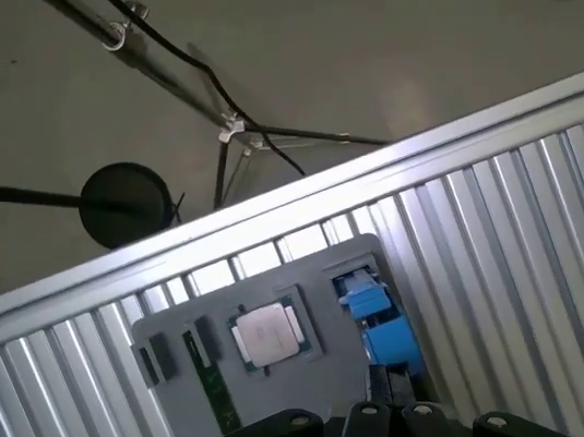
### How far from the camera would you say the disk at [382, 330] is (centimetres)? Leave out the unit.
18.6

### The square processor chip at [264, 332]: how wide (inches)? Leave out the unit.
1.9

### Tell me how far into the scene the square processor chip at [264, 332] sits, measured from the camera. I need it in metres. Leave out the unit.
0.322

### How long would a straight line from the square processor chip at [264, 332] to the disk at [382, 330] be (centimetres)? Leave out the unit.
15.9

